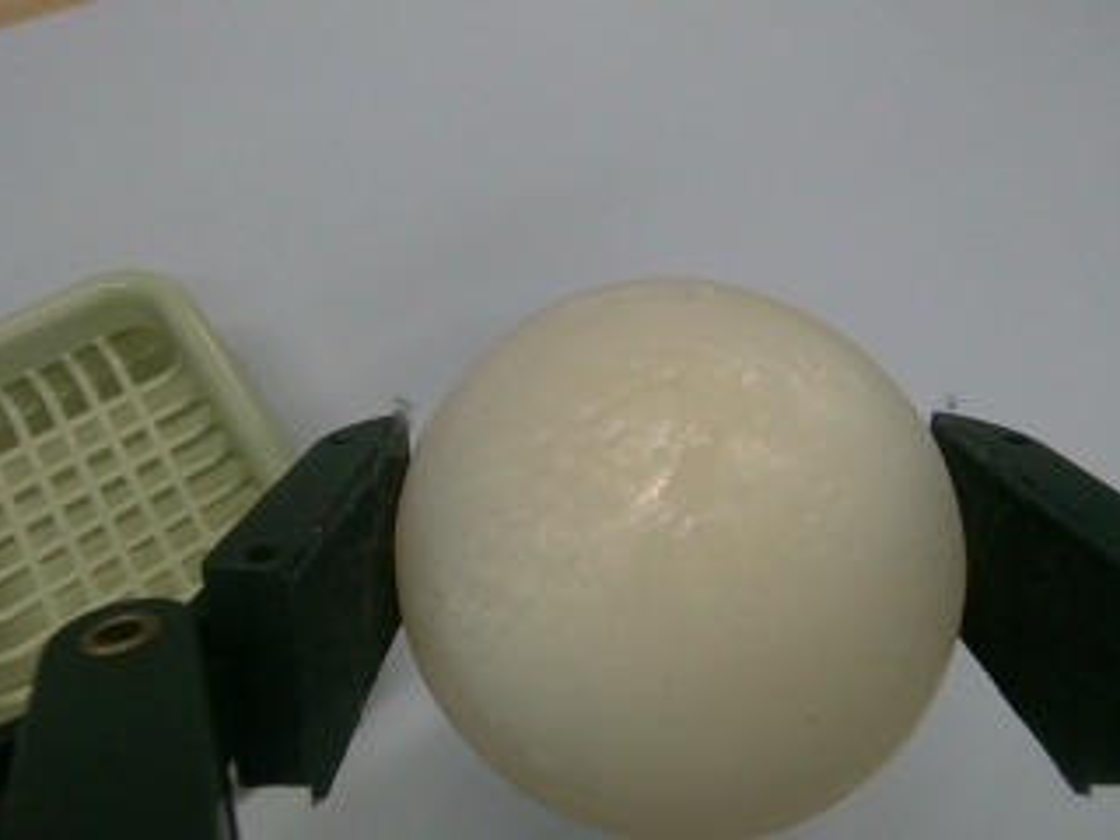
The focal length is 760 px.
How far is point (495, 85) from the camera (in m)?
0.282
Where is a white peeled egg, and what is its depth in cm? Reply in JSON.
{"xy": [684, 537], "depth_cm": 7.4}
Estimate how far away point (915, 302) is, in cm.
24.0
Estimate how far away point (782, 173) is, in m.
0.266
